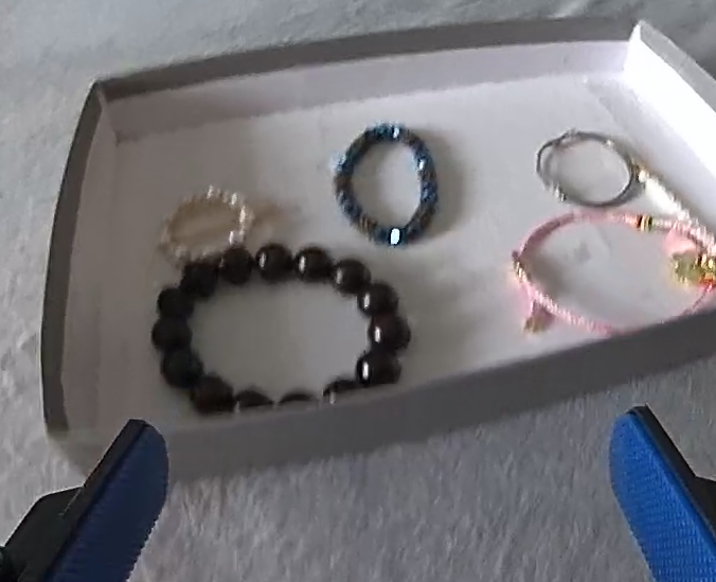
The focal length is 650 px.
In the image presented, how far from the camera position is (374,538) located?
18.3 centimetres

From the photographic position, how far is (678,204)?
26.3cm

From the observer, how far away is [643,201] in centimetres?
27.0

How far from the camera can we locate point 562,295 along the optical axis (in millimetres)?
238

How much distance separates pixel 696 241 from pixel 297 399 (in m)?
0.175

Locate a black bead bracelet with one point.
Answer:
(279,332)

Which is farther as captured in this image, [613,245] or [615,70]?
[615,70]

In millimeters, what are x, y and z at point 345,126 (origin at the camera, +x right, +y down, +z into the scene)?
(-6, -79, 308)

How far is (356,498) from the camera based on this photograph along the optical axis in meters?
0.192

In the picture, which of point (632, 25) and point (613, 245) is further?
point (632, 25)

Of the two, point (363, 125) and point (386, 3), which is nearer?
point (363, 125)

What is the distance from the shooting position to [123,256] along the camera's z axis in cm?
25.5

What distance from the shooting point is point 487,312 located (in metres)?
0.235

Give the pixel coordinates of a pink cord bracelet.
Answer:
(614, 268)

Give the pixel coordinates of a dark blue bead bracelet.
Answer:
[388,182]

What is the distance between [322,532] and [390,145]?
0.181 meters

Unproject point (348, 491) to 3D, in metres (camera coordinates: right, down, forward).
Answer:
(-0.003, 0.061, 0.193)

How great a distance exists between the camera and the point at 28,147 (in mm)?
306

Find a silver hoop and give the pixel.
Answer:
(588, 168)

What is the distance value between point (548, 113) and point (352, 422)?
0.206 m

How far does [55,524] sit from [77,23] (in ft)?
1.341
